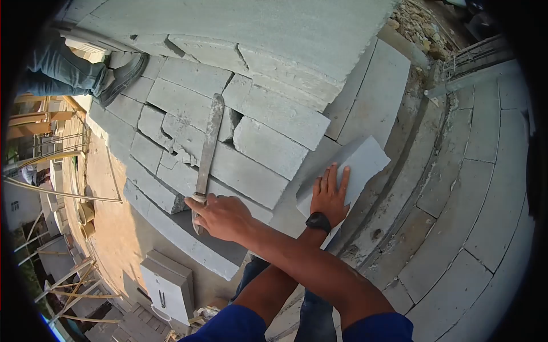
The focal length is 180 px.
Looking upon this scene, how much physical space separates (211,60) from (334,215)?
1.876 ft

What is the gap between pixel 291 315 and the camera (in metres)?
0.94

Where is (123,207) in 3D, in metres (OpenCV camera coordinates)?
(-1.256, 0.279, 1.036)

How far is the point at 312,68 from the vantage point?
0.777ft

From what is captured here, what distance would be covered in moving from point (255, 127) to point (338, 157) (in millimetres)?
344

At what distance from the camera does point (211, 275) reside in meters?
1.01

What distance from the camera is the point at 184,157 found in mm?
491

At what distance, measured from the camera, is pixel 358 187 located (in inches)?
17.73

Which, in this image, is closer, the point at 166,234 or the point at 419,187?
the point at 166,234

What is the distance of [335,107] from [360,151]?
258mm

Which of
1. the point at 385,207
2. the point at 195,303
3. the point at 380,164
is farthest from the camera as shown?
the point at 195,303

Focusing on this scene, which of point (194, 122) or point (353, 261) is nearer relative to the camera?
point (194, 122)

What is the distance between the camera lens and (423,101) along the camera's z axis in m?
0.69

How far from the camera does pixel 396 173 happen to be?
29.39 inches

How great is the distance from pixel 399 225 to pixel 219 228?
0.86 meters

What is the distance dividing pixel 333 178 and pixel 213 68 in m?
0.48

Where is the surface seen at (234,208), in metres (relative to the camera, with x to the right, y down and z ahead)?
(-0.078, 0.066, 0.333)

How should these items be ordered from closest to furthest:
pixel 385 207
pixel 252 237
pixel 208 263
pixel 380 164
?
pixel 252 237
pixel 380 164
pixel 208 263
pixel 385 207

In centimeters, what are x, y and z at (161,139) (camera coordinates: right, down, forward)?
(-37.7, -11.7, 49.2)

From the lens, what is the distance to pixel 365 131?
605 millimetres

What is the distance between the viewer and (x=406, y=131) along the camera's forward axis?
0.75 metres

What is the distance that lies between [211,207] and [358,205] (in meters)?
0.76

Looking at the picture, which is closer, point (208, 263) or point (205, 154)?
point (205, 154)
